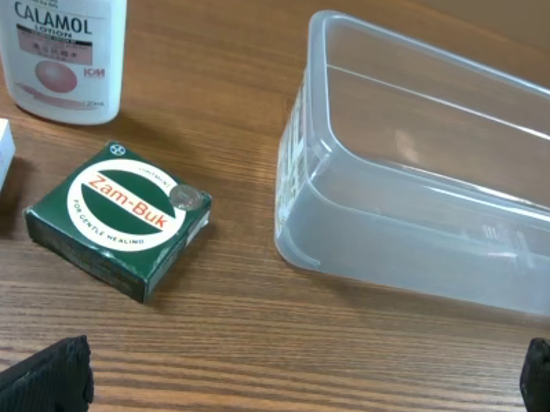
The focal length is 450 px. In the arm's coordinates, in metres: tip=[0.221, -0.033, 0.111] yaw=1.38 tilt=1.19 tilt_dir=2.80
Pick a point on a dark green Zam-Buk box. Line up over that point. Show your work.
Dark green Zam-Buk box: at (120, 219)
Spot straight below the gripper: below the picture
Gap right in the picture ~ -0.059 m
Gap up in the picture ~ 0.098 m
Picture right, in the arm's axes = (cos(yaw), sin(yaw)) = (cos(1.38), sin(1.38)) = (0.190, 0.982)
Picture up, in the arm's axes = (-sin(yaw), cos(yaw)) = (-0.982, 0.190)
Move = gap right * picture right + gap up * picture up = -0.059 * (0.190, 0.982) + 0.098 * (-0.982, 0.190) = (-0.107, -0.039) m
New position = tip + move = (0.221, -0.033) + (-0.107, -0.039) = (0.114, -0.072) m
Distance to move = sqrt((-0.107)**2 + (-0.039)**2) = 0.114 m
Already lined up (within 0.02 m)? 0.114 >= 0.02, so no
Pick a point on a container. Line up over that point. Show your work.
Container: at (405, 134)
Spot straight below the gripper: below the picture
Gap right in the picture ~ 0.113 m
Gap up in the picture ~ 0.222 m
Picture right, in the arm's axes = (cos(yaw), sin(yaw)) = (cos(1.38), sin(1.38)) = (0.190, 0.982)
Picture up, in the arm's axes = (-sin(yaw), cos(yaw)) = (-0.982, 0.190)
Move = gap right * picture right + gap up * picture up = 0.113 * (0.190, 0.982) + 0.222 * (-0.982, 0.190) = (-0.197, 0.153) m
New position = tip + move = (0.221, -0.033) + (-0.197, 0.153) = (0.024, 0.120) m
Distance to move = sqrt((-0.197)**2 + 0.153**2) = 0.249 m
Already lined up (within 0.02 m)? 0.249 >= 0.02, so no
